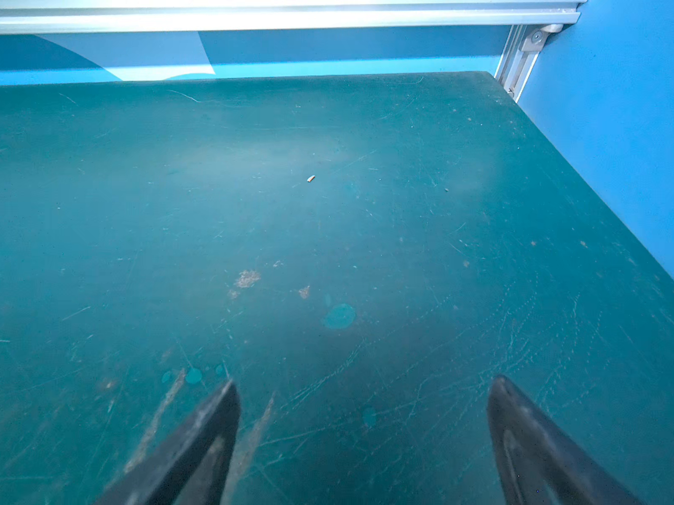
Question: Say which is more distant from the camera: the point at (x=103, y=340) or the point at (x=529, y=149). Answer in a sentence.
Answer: The point at (x=529, y=149) sits farther back.

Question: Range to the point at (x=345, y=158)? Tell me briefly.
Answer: Roughly 11 in from the viewpoint.

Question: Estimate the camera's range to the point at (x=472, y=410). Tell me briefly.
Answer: About 6 in from the camera.

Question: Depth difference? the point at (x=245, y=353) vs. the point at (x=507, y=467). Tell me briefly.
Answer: 4 in behind.

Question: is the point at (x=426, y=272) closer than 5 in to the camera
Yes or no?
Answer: no

